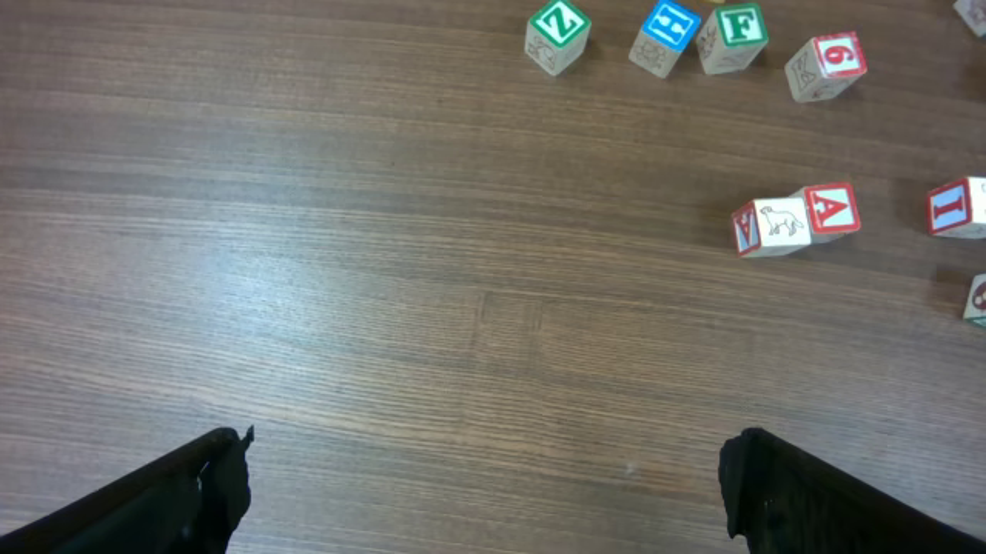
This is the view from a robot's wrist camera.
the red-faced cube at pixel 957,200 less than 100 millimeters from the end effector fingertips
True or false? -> False.
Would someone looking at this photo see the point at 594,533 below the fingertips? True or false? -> True.
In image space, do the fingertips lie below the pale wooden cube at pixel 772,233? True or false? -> True.
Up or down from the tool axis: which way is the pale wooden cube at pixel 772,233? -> Down.
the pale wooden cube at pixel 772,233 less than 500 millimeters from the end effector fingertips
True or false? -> True.
